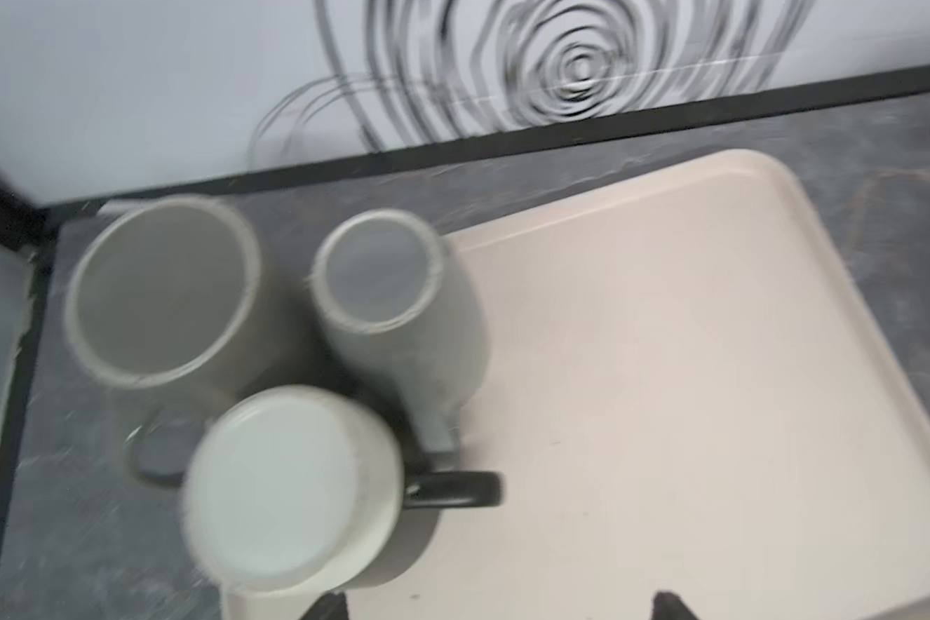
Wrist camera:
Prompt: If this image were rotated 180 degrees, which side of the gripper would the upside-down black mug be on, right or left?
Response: right

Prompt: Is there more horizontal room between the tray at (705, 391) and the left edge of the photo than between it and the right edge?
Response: yes

